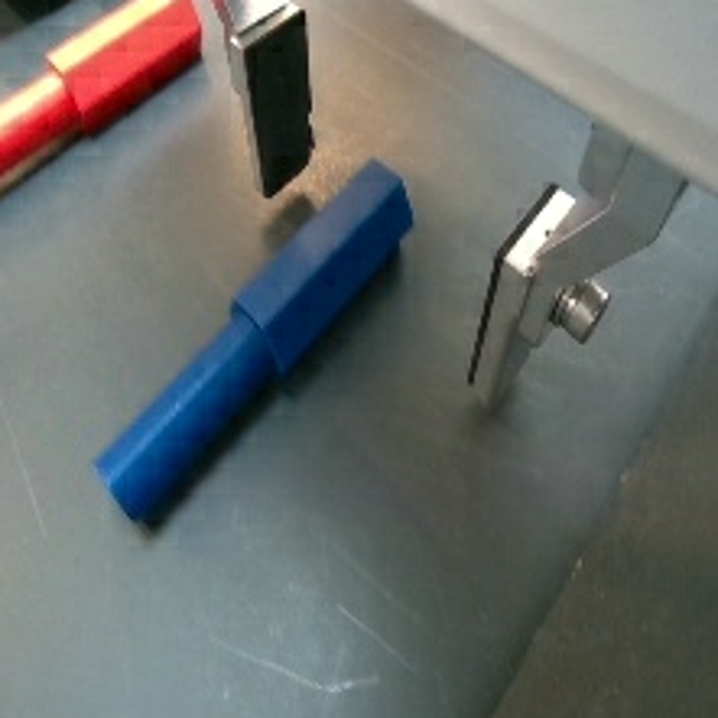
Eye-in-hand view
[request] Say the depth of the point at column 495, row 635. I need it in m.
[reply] About 0.113 m
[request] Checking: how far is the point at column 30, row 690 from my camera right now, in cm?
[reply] About 11.0 cm
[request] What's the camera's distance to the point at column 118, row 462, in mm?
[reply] About 115 mm
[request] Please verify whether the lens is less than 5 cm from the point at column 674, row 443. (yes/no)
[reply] No
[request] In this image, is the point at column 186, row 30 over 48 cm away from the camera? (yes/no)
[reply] No
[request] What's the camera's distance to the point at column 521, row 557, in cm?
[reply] About 12.1 cm
